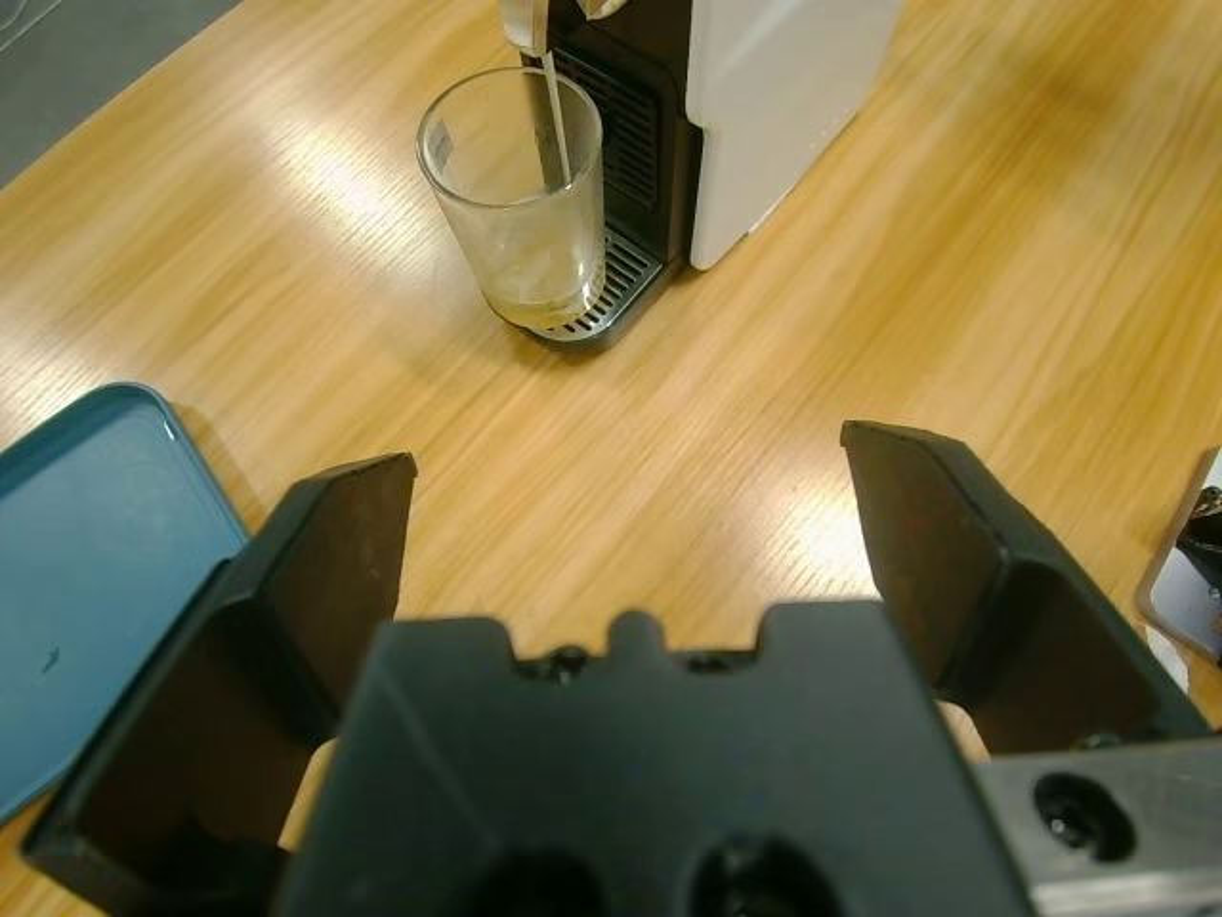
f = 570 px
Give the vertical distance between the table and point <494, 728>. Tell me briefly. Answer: It's 8.9 inches up.
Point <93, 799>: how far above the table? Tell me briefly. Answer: It's 8.7 inches up.
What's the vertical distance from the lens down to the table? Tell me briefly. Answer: The camera is at 11.0 inches.
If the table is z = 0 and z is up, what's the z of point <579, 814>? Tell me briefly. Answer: Its height is 9.1 inches.
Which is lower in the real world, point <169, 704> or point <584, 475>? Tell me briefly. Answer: It's point <584, 475>.
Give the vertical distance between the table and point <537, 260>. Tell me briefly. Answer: Its height is 2.8 inches.
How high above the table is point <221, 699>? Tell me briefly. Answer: It's 8.0 inches up.
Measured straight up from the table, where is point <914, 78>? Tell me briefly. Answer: Its height is 0.0 inches.
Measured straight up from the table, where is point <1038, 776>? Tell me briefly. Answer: It's 8.8 inches up.
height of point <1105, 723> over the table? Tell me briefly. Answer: Its height is 8.2 inches.
